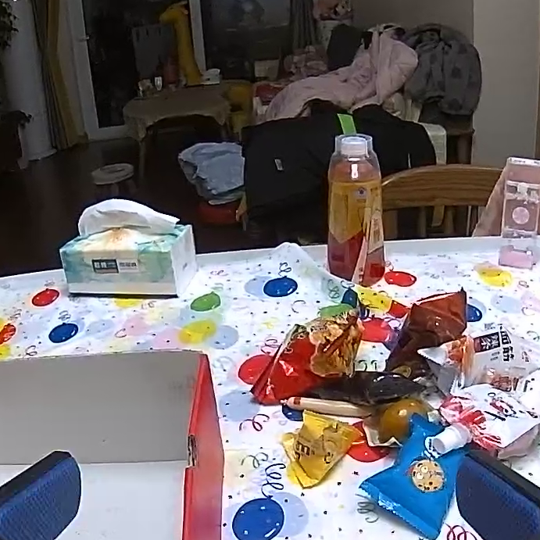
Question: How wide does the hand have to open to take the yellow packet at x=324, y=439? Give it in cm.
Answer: 3.9 cm

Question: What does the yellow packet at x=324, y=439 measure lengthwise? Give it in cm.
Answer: 5.7 cm

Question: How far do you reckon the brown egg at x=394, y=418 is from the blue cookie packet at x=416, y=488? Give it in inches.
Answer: 3.0 in

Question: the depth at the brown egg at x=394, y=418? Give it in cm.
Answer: 46.7 cm

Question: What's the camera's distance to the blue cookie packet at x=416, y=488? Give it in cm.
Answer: 40.2 cm

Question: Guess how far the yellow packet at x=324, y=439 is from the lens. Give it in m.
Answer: 0.444 m

